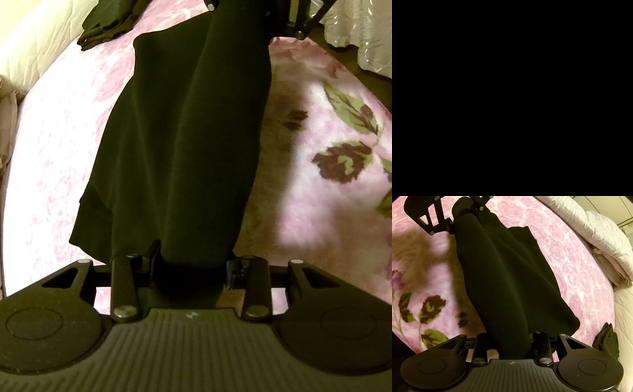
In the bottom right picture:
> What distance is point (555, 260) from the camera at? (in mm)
384 mm.
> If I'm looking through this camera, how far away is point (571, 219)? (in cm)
49.3 cm.
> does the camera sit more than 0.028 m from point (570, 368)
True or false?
True.
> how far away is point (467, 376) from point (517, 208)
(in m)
0.525 m.
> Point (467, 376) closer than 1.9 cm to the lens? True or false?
False.
